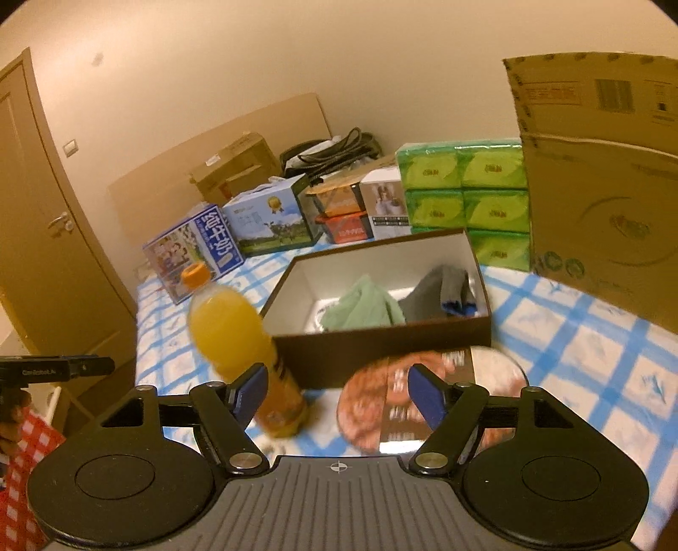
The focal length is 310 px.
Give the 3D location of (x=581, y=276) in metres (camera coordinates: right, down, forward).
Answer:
(0.425, -0.029, 0.434)

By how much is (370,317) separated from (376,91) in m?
1.305

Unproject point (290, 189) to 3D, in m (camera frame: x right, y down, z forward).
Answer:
(-0.136, -0.301, 0.878)

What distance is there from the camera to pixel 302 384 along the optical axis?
489mm

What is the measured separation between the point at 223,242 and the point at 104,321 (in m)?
1.256

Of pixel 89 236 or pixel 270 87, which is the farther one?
pixel 270 87

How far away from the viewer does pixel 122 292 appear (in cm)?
157.5

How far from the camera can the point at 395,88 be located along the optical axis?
1212 mm

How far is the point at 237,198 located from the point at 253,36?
51.50 inches

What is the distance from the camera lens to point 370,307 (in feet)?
1.735

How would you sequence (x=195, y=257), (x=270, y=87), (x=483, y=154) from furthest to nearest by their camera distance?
(x=270, y=87) > (x=195, y=257) > (x=483, y=154)

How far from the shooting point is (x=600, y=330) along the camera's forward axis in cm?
36.6

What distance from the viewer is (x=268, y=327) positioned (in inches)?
20.30

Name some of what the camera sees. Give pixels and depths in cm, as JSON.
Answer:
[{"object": "box", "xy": [382, 346], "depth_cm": 39.9}, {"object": "green cloth", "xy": [365, 307], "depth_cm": 53.2}]

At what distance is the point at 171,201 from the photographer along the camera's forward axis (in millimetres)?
1512

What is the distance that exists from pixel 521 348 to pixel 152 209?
5.754 ft

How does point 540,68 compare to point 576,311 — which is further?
point 576,311

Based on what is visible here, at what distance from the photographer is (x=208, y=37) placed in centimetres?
128.6
